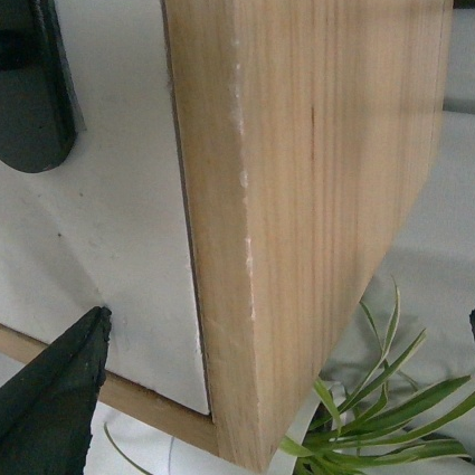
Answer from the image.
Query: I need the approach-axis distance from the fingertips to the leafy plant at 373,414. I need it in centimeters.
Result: 20.6 cm
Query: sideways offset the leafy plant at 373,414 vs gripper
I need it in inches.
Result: Right by 4.9 in
